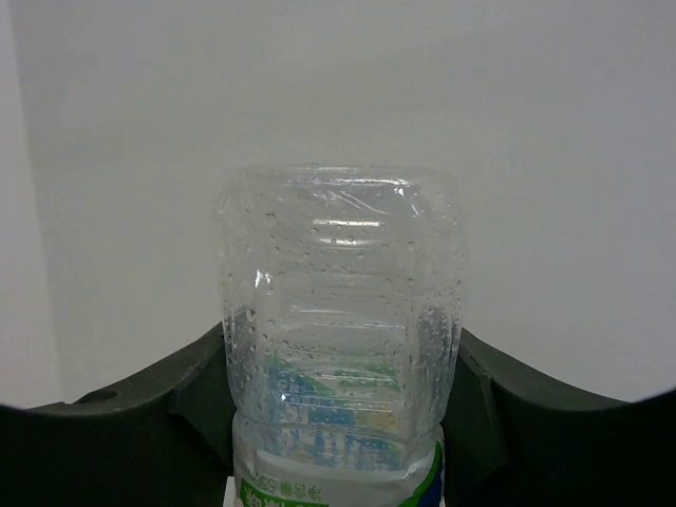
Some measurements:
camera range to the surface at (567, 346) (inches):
11.5
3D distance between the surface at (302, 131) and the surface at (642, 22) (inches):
10.2
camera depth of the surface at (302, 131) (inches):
15.1
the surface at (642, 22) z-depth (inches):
9.8
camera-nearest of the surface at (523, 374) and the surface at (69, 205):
surface at (523, 374)
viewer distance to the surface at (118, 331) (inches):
22.7
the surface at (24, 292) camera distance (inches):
24.9
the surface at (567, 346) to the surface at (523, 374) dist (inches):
9.5
